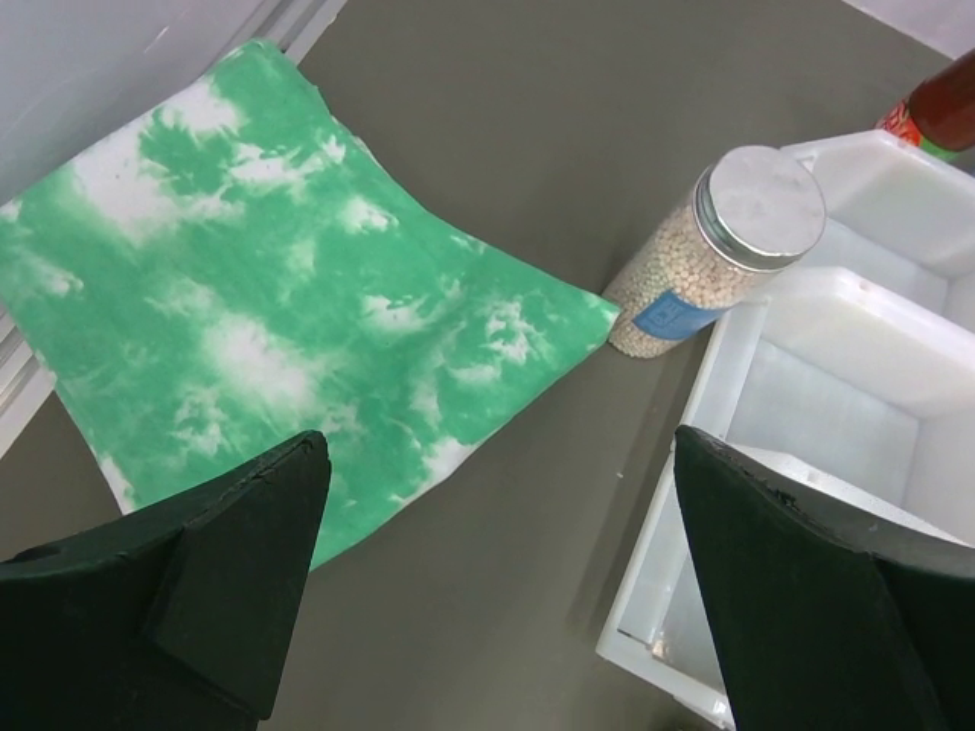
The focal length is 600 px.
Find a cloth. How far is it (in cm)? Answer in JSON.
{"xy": [224, 285], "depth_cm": 32.8}
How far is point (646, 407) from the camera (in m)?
0.384
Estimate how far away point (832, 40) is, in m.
0.505
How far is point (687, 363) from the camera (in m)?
0.397
